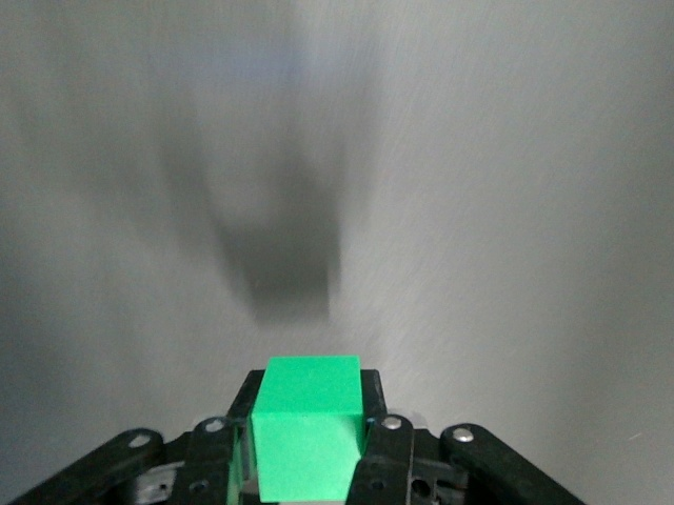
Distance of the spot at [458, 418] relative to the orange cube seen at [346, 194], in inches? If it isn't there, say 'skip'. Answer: skip
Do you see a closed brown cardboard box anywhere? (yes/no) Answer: No.
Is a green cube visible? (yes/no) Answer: Yes.
